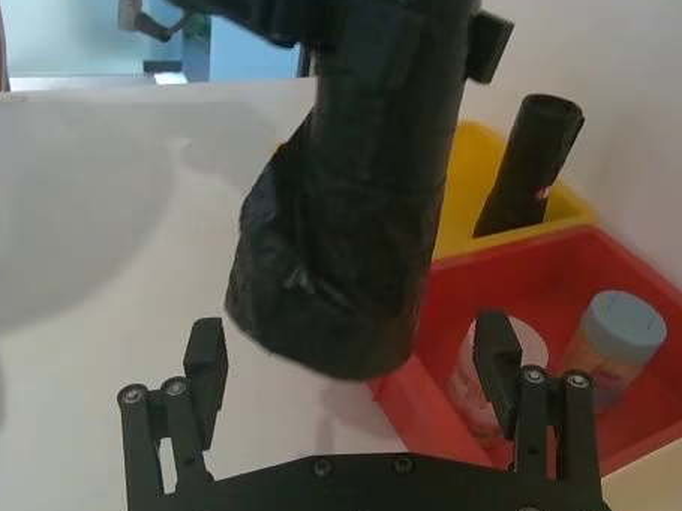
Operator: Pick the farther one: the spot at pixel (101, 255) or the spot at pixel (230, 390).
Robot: spot at pixel (101, 255)
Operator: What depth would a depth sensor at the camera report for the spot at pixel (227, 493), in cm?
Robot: 11.1
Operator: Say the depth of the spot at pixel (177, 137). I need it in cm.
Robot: 62.4
